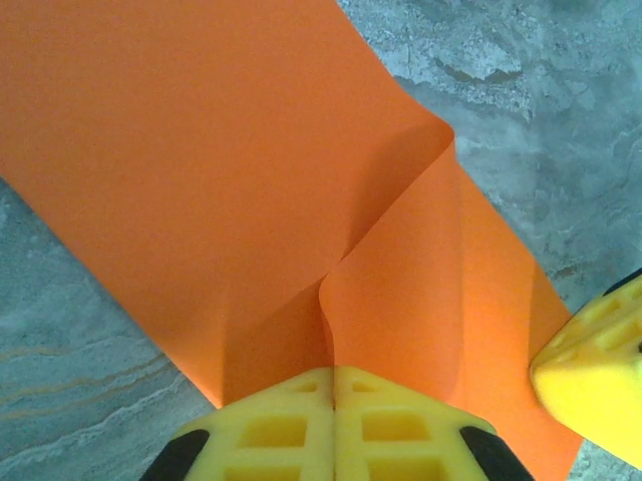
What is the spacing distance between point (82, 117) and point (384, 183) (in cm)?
7.5

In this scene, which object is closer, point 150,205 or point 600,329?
point 150,205

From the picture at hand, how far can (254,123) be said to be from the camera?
99 millimetres

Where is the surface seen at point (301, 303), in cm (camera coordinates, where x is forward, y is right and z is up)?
(9.7, -0.6, -1.5)

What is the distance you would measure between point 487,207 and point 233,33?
90 millimetres

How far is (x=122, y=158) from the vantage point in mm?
86

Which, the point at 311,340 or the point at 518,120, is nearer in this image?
the point at 311,340

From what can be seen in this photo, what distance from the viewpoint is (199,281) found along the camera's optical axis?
8.8 cm

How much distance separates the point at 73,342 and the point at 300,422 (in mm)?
48

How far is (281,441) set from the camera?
0.233 ft

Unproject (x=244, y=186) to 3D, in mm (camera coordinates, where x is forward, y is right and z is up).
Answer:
(96, -20, 13)

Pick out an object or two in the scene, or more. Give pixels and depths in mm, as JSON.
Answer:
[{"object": "paper", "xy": [201, 180], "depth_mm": 92}]

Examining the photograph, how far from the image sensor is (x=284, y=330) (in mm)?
94

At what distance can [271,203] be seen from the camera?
98mm

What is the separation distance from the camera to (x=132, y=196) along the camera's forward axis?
0.282 feet

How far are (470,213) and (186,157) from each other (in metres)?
0.084

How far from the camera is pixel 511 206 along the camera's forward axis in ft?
0.429

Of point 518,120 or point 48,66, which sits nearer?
point 48,66
